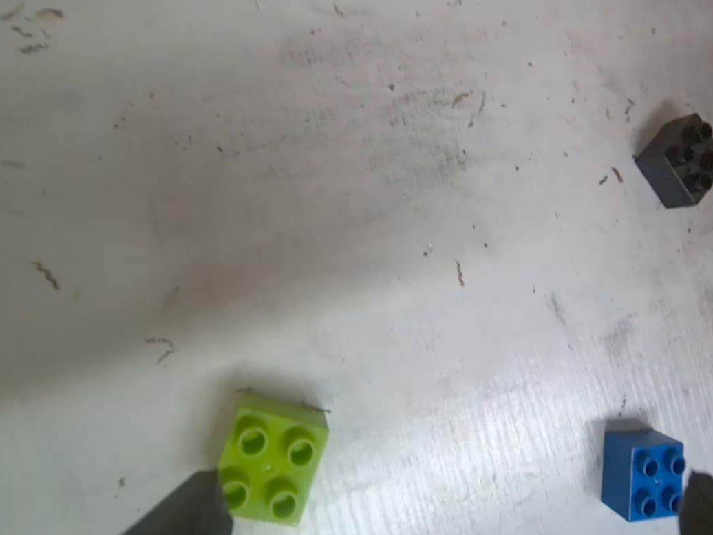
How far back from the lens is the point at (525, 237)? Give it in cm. 20.1 cm
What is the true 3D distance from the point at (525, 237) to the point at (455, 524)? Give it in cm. 12.1 cm
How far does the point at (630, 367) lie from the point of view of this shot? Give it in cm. 21.1 cm
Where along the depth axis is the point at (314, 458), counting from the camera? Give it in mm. 165 mm
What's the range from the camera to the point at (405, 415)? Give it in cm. 19.4 cm
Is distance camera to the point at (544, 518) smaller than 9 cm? no
